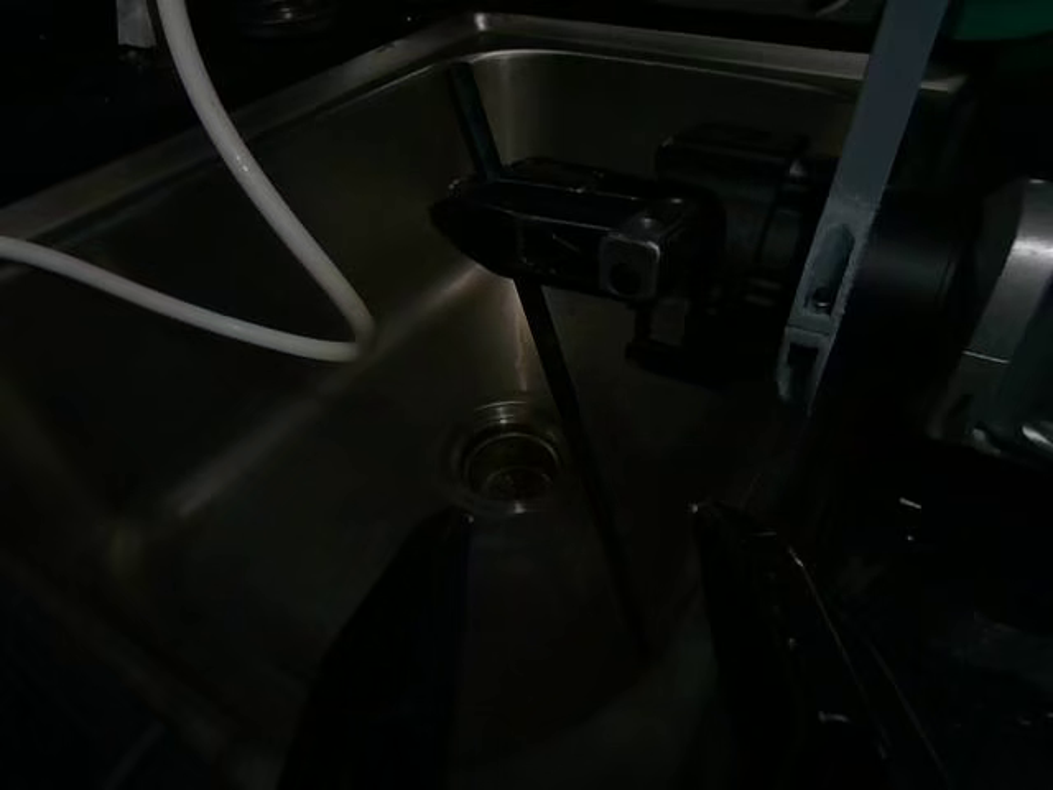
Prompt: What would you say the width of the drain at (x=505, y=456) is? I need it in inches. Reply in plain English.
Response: The width of the drain at (x=505, y=456) is 3.3 in.

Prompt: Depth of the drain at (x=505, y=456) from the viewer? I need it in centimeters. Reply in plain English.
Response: The range from the camera to the drain at (x=505, y=456) is 47.5 cm.

